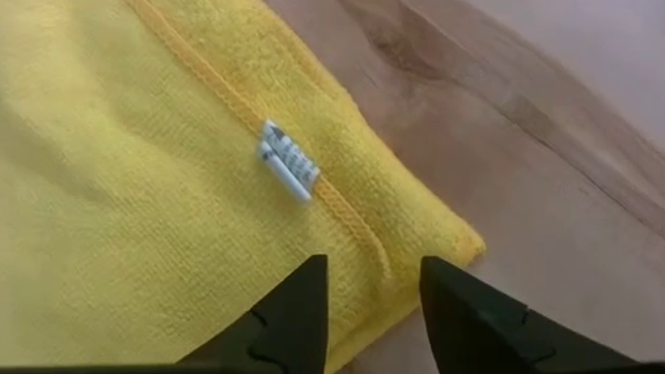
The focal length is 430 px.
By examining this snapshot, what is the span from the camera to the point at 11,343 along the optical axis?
4.70 inches

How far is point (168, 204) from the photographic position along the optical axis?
0.120 meters

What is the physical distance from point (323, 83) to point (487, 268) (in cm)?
7.0

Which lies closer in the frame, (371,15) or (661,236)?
(661,236)

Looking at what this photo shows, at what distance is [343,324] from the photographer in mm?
110

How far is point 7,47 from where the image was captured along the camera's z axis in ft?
0.449

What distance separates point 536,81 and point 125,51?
125 mm

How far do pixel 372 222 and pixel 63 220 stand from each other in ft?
0.290

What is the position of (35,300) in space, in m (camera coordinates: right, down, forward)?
(-0.083, 0.032, 0.120)

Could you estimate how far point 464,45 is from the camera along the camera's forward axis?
13.0 centimetres

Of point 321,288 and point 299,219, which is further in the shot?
point 299,219

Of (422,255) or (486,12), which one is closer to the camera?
(422,255)

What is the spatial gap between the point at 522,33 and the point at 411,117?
43 millimetres

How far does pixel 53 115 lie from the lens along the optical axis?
12.9cm

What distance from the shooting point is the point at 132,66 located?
0.133 m

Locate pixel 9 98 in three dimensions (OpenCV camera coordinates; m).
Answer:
(-0.098, -0.027, 0.132)

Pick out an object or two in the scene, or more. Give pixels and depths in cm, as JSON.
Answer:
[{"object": "small white tag", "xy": [288, 161], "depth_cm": 11.7}]

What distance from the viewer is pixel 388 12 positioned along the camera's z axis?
0.135 meters
